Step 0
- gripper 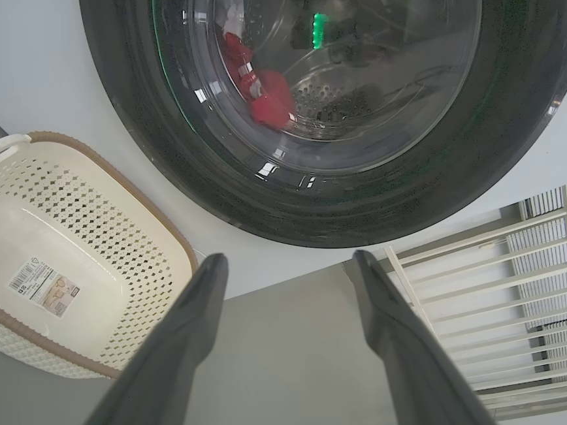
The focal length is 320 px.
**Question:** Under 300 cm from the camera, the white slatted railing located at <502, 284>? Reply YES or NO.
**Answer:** YES

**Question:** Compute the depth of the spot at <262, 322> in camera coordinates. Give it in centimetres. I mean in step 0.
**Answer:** approximately 87.6 cm

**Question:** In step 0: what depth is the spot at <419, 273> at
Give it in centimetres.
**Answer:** approximately 162.4 cm

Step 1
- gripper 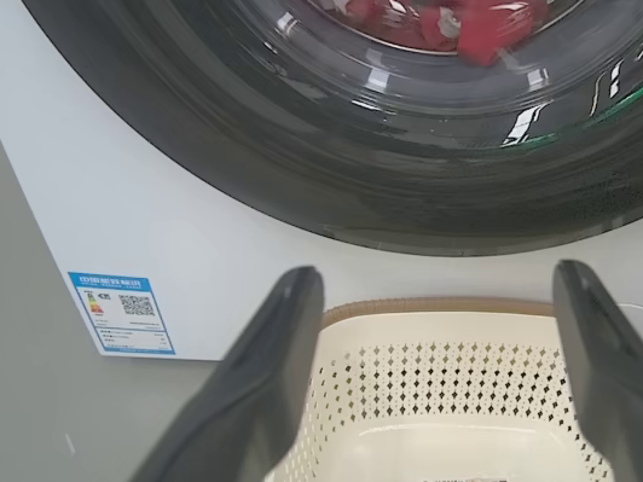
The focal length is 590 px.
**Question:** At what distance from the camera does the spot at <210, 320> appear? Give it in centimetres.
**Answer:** approximately 56.0 cm

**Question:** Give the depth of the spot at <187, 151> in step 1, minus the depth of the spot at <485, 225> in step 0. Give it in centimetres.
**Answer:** -101.1 cm

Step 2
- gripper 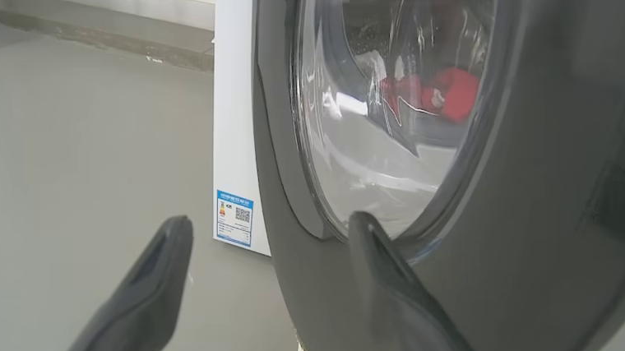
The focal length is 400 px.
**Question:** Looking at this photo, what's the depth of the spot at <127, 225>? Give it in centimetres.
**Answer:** approximately 69.3 cm

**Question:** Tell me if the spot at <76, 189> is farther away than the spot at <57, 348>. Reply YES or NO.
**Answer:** YES

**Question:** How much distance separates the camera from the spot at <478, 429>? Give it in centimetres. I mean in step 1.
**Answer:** approximately 55.4 cm

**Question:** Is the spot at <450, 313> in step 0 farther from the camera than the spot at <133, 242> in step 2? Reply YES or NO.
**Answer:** YES

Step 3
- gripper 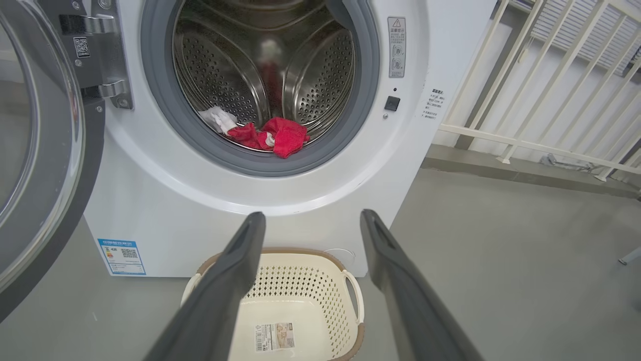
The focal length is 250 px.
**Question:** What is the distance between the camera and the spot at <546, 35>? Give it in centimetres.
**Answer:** approximately 114.1 cm

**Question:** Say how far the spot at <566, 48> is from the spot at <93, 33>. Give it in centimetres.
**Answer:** approximately 184.5 cm

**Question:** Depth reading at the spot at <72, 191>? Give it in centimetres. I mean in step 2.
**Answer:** approximately 73.1 cm

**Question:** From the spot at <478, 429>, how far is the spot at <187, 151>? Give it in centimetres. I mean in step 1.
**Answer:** approximately 36.3 cm

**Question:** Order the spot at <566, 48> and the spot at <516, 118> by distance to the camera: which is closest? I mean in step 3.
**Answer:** the spot at <566, 48>

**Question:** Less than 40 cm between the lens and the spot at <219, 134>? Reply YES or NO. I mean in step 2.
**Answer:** NO

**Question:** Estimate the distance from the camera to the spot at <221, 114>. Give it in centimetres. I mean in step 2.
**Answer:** approximately 57.6 cm

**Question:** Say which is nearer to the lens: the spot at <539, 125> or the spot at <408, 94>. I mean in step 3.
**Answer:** the spot at <408, 94>

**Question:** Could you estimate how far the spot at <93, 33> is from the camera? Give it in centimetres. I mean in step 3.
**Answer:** approximately 25.7 cm

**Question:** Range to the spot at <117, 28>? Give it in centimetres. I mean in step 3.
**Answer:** approximately 28.4 cm

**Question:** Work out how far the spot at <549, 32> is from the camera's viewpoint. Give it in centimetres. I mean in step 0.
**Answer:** approximately 28.8 cm

